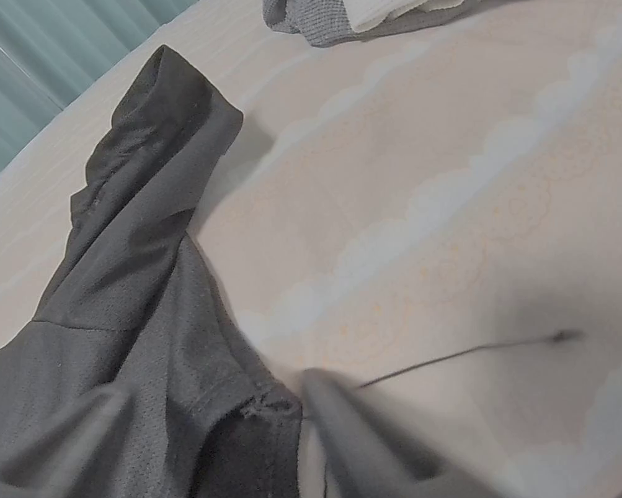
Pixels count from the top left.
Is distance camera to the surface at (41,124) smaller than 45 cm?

No

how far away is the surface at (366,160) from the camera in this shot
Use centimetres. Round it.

I'd estimate 12 cm.

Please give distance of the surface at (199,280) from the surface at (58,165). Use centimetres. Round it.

They're about 39 cm apart.

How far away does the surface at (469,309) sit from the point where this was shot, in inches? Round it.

It's roughly 3 in from the lens.

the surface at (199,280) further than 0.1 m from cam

Yes

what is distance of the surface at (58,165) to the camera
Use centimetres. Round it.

Maybe 35 cm.

